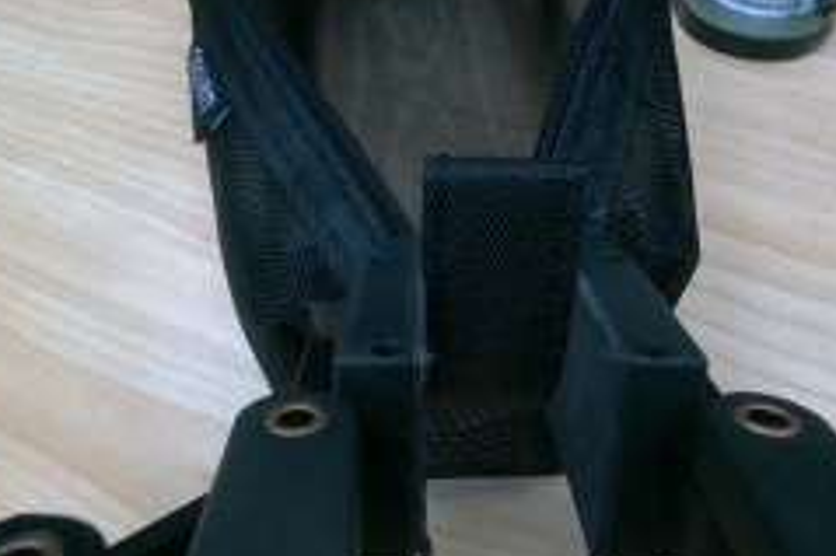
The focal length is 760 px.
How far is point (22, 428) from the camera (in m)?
0.161
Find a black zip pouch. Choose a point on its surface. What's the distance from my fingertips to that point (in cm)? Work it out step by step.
Where the fingertips would meet: pixel (471, 313), depth ≈ 11.2 cm
Black zip pouch: pixel (435, 82), depth ≈ 22.9 cm
Ahead = object depth - fingertip depth = 22.9 - 11.2 = 11.7 cm
Right of the fingertips ≈ -0.2 cm
Down from the fingertips ≈ -6.3 cm
Total distance = √(ahead² + right² + down²) = √(11.7² + (-0.2)² + (-6.3)²) = 13.3 cm
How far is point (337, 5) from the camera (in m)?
0.257
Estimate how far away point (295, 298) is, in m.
0.107
